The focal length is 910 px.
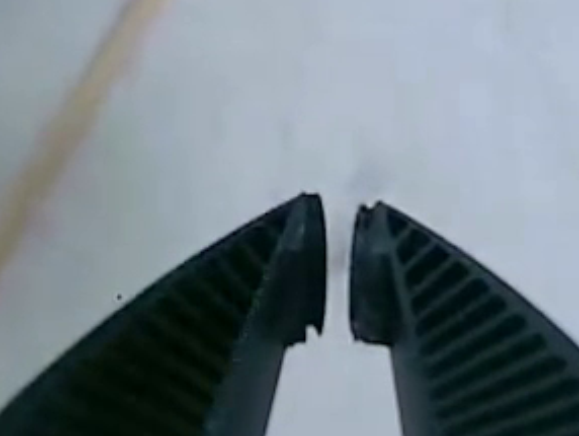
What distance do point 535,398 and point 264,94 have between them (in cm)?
12.6

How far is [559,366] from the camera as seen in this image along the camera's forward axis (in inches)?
3.94

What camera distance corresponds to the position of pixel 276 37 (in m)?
0.209

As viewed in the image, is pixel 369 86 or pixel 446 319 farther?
pixel 369 86

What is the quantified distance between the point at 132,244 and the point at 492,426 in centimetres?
12.7

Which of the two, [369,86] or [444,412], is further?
[369,86]

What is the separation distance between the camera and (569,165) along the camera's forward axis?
0.672ft

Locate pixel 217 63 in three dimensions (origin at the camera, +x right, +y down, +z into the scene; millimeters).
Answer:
(-17, -35, 209)

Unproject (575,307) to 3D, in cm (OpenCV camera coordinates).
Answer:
(6.4, 2.0, 20.3)

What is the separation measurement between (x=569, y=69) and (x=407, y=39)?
0.039 m

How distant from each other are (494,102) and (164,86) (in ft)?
0.249

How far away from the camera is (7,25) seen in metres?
0.211

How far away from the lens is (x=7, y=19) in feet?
0.694

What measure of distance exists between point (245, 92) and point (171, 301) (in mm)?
101

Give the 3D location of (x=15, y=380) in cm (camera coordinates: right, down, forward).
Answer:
(-5.7, 3.4, 20.5)

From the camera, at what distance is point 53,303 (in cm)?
20.6

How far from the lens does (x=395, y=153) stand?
206 mm

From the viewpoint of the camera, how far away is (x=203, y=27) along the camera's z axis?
8.26 inches

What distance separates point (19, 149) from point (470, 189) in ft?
0.332

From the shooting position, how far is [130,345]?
4.22 inches

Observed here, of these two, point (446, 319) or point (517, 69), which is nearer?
point (446, 319)
